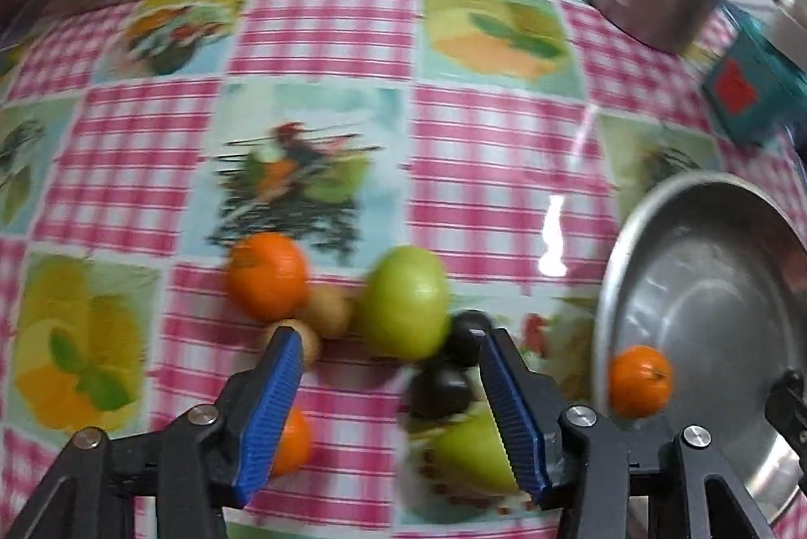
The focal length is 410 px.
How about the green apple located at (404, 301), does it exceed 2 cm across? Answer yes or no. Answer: Yes
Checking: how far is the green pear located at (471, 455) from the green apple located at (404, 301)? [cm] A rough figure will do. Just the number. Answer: 7
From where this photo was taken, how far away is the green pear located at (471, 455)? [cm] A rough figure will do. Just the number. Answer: 14
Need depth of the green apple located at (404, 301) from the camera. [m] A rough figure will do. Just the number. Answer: 0.16
